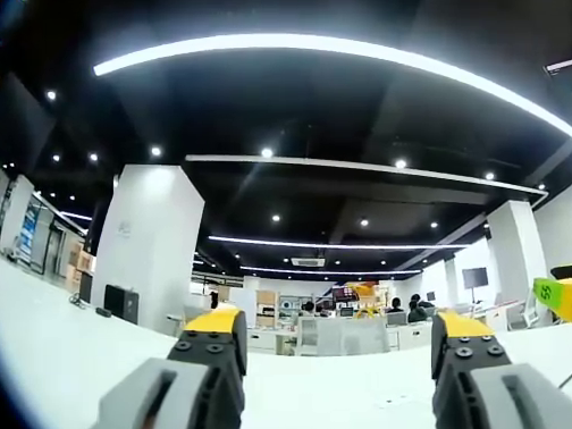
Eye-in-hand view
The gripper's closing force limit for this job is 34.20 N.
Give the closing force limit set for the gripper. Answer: 34.20 N
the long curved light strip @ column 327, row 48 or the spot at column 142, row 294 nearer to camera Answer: long curved light strip @ column 327, row 48
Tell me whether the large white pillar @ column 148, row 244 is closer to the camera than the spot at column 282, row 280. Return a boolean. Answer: True
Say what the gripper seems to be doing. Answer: Holding open, with nothing between its jaws
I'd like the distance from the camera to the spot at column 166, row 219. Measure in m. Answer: 2.71
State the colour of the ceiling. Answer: The ceiling is black.
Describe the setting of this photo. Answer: It is a large open-plan office with desks, pillars and people working in the background.
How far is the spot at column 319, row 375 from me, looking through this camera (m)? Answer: 0.59
